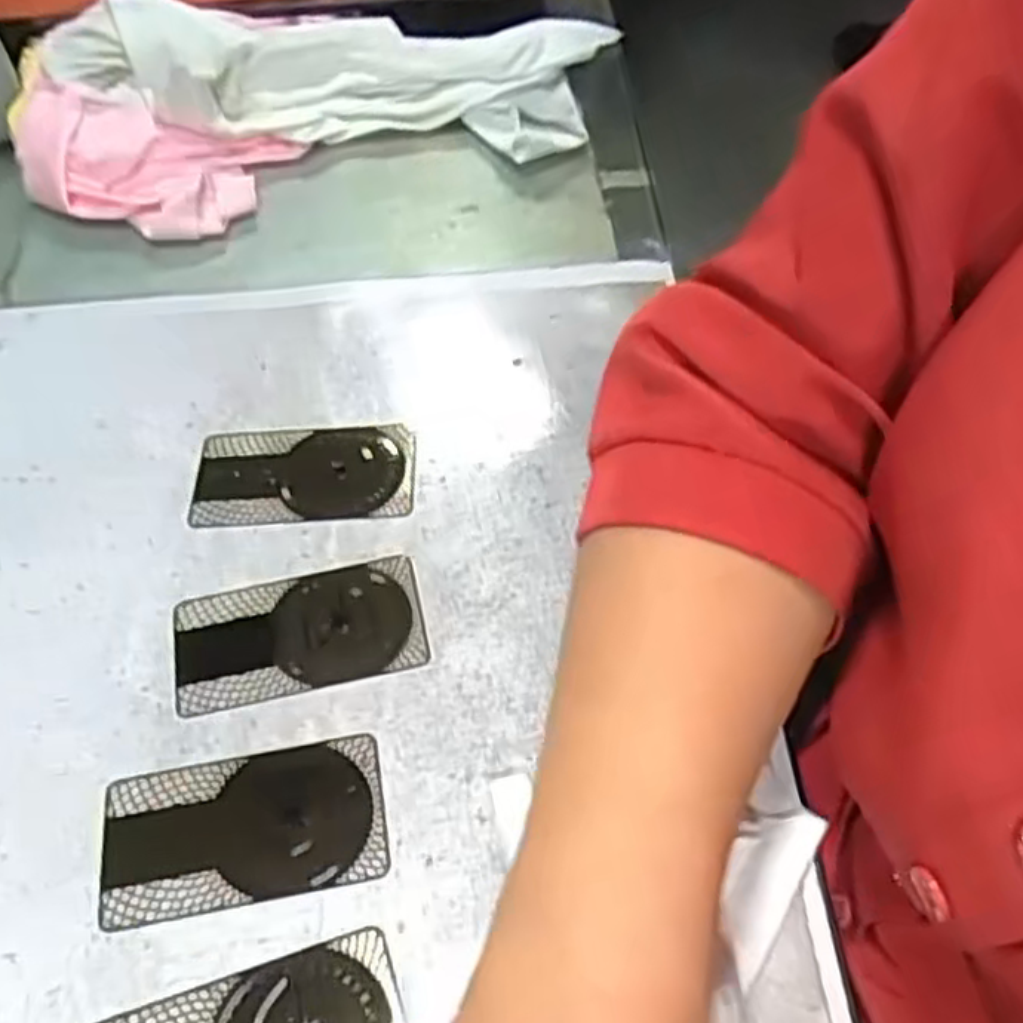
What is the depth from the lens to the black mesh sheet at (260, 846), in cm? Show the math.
Opposite edges: (100, 859), (383, 803)
Actual span across the view ≈ 8.9 cm
Apparent span = √((383 − 100)² + (859 − 803)²) = 288 px
Focal length ≈ 980 px
Depth = focal length × actual span ÷ apparent span = 980 × 8.9 ÷ 288 = 30.3 cm
